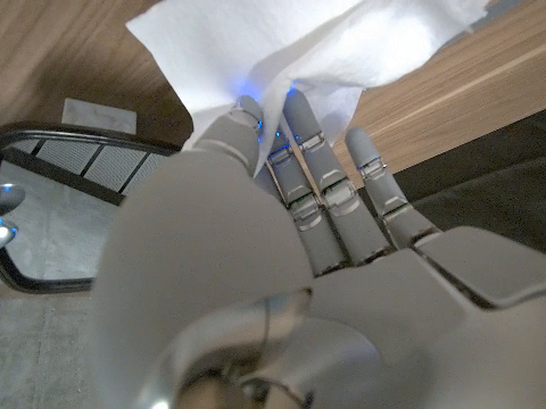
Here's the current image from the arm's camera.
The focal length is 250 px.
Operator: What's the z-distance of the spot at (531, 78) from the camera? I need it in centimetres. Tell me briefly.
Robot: The spot at (531, 78) sits 30.4 cm from the camera.
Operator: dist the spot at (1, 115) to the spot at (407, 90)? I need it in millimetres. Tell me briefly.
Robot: The distance from the spot at (1, 115) to the spot at (407, 90) is 414 mm.
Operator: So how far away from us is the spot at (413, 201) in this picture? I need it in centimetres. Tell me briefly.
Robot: Measured from the camera, the spot at (413, 201) is 45.4 cm away.
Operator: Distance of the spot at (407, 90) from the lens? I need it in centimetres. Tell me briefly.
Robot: From where the picture was taken, the spot at (407, 90) is about 29.4 cm away.
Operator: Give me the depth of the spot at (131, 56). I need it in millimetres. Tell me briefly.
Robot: From the lens, the spot at (131, 56) is about 227 mm away.
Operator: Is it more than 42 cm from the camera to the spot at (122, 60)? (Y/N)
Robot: N.
